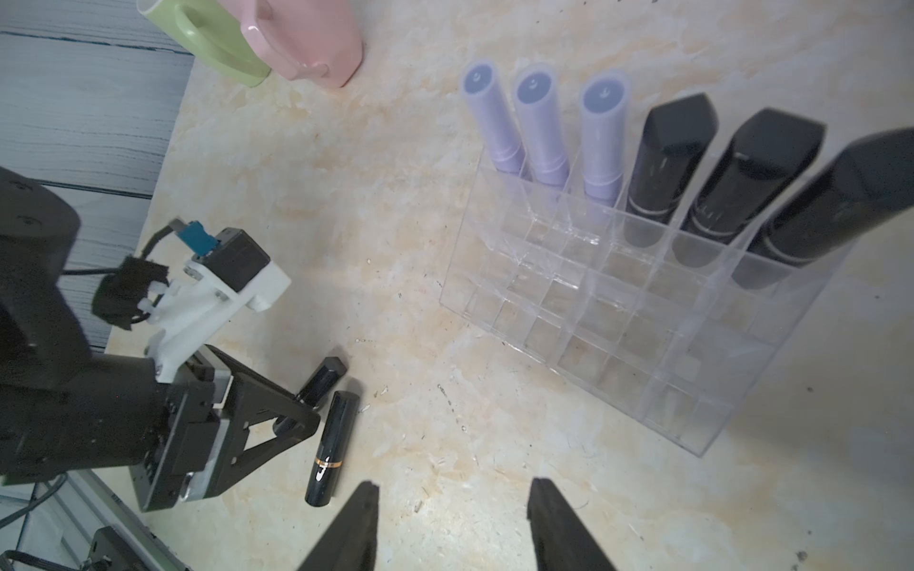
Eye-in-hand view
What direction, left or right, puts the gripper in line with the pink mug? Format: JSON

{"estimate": "left"}

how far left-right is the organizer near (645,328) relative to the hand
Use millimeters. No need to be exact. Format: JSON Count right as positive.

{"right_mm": 107}

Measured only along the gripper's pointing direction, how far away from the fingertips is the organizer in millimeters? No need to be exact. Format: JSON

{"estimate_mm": 94}

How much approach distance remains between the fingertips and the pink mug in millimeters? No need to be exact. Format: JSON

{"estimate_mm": 262}

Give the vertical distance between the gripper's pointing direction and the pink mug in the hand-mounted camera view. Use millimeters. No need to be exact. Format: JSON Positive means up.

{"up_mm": 154}

